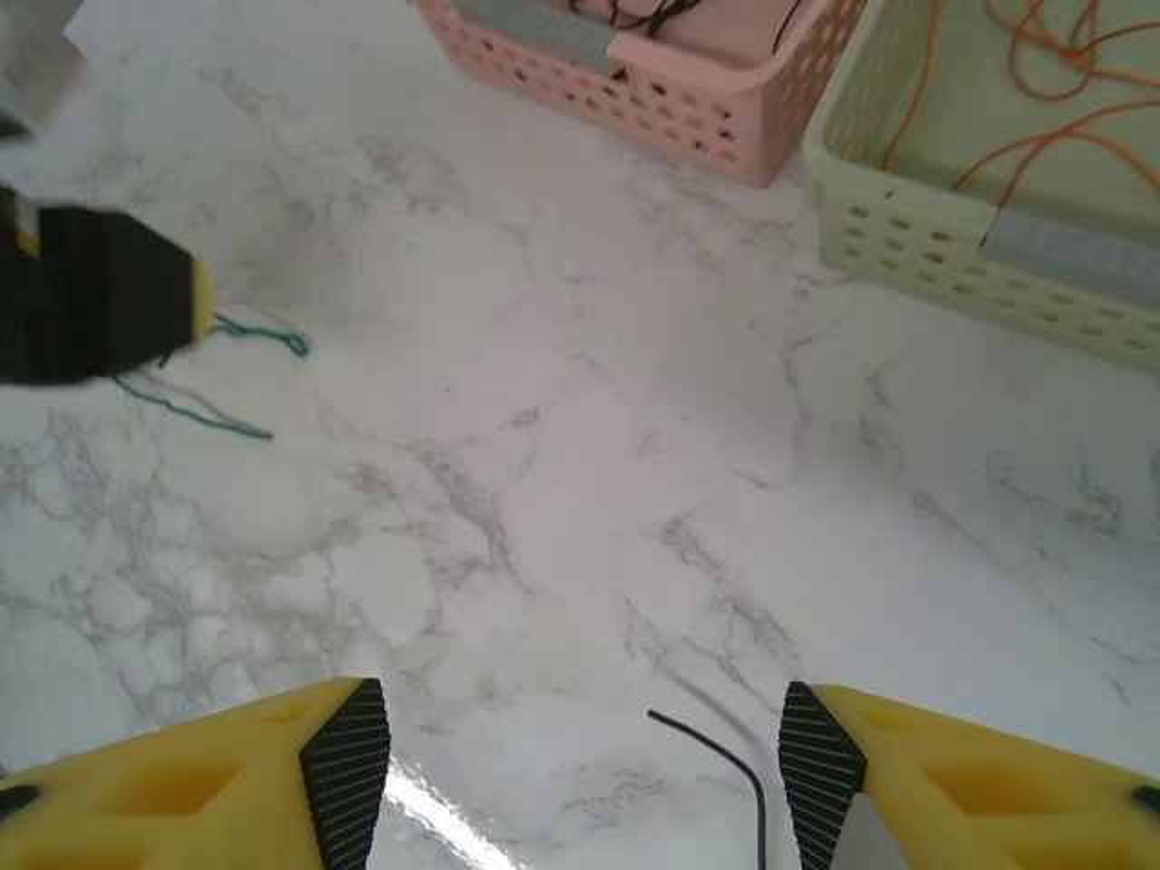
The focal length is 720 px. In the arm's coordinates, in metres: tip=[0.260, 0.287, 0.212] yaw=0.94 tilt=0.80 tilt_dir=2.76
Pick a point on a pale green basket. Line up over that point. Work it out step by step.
Pale green basket: pixel (939, 227)
Where the gripper would land: (712, 688)
Offset right in the picture ≈ 0.084 m
Offset up in the picture ≈ 0.137 m
Picture right, in the arm's axes = (cos(yaw), sin(yaw)) = (cos(0.94), sin(0.94)) = (0.590, 0.808)
Picture up, in the arm's axes = (-sin(yaw), cos(yaw)) = (-0.808, 0.590)
Move = offset right × picture right + offset up × picture up = 0.084 × (0.590, 0.808) + 0.137 × (-0.808, 0.590) = (-0.061, 0.149) m
New position = tip + move = (0.260, 0.287) + (-0.061, 0.149) = (0.199, 0.436) m
Length of the move = √((-0.061)² + 0.149²) = 0.161 m
Lined up already (within 0.02 m)? 0.161 ≥ 0.02, so no
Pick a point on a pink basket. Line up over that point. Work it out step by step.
Pink basket: pixel (707, 95)
Where the gripper would land: (712, 688)
Offset right in the picture ≈ 0.017 m
Offset up in the picture ≈ 0.214 m
Picture right, in the arm's axes = (cos(yaw), sin(yaw)) = (cos(0.94), sin(0.94)) = (0.590, 0.808)
Picture up, in the arm's axes = (-sin(yaw), cos(yaw)) = (-0.808, 0.590)
Move = offset right × picture right + offset up × picture up = 0.017 × (0.590, 0.808) + 0.214 × (-0.808, 0.590) = (-0.163, 0.140) m
New position = tip + move = (0.260, 0.287) + (-0.163, 0.140) = (0.097, 0.427) m
Length of the move = √((-0.163)² + 0.140²) = 0.215 m
Lined up already (within 0.02 m)? 0.215 ≥ 0.02, so no
